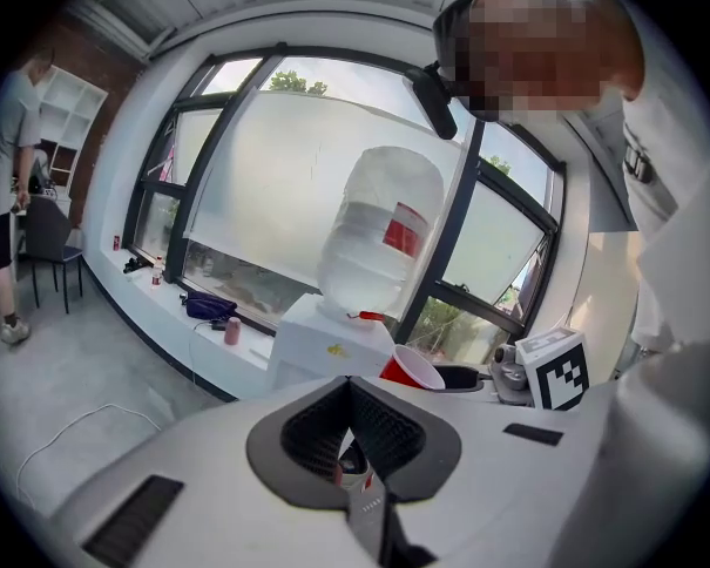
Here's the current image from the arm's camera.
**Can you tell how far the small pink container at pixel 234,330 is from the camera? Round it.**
It's roughly 31 inches from the lens.

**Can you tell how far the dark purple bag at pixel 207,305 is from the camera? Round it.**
It's roughly 34 inches from the lens.

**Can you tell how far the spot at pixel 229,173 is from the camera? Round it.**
It's roughly 38 inches from the lens.

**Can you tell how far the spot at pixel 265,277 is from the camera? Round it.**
It's roughly 42 inches from the lens.

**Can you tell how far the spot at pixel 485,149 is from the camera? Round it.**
It's roughly 35 inches from the lens.

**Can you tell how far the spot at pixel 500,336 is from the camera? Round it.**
It's roughly 45 inches from the lens.

